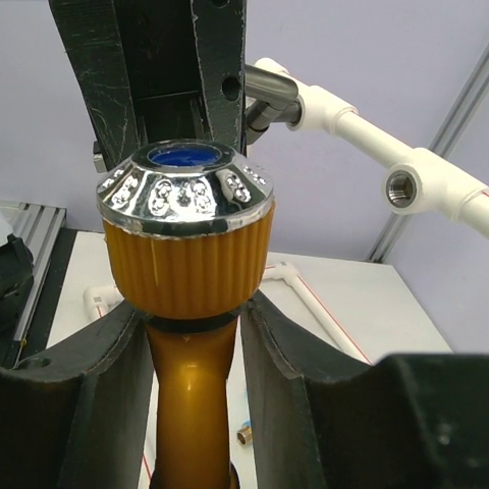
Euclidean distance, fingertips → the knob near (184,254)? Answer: 0.061 m.
